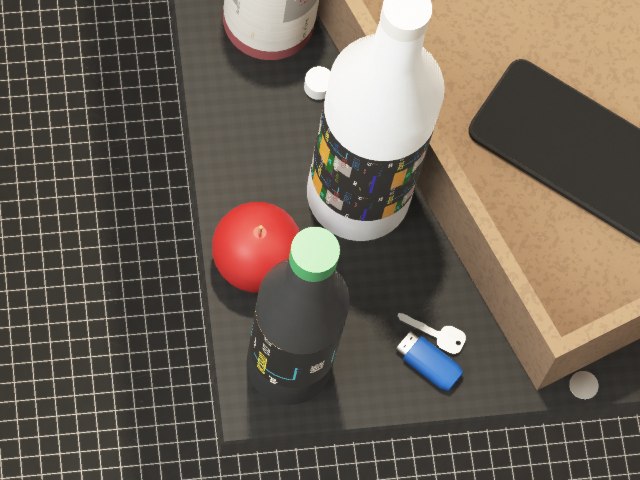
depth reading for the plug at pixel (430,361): 1.65 meters.
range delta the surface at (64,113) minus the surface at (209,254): 0.88 meters.
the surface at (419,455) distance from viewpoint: 2.45 meters.
